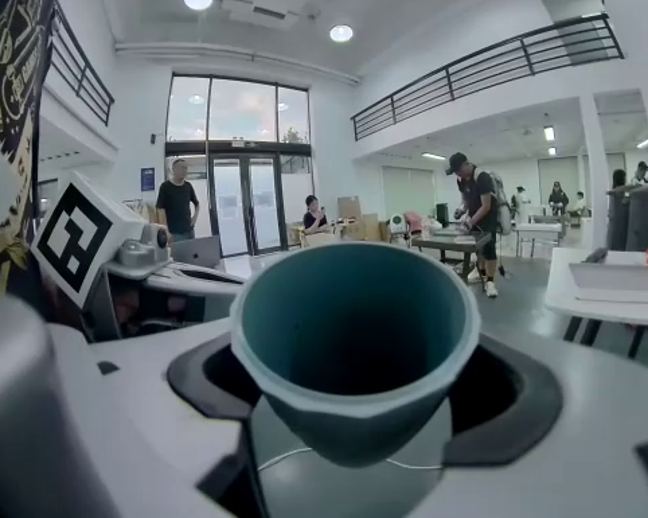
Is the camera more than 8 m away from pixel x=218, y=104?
no
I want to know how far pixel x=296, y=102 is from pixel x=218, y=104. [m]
~2.03 m
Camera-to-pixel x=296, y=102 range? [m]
Looks like 4.47 m.
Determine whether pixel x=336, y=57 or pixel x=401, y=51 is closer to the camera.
It's pixel x=401, y=51.
